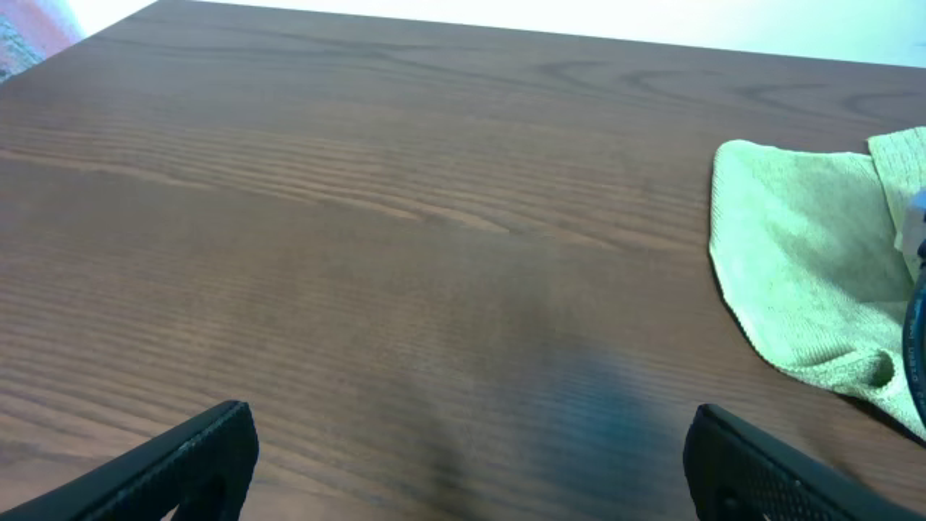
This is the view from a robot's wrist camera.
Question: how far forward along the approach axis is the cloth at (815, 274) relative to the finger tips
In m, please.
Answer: 0.187 metres

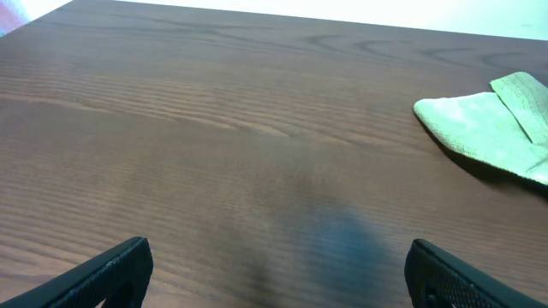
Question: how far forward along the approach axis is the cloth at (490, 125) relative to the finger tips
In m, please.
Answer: 0.242 metres

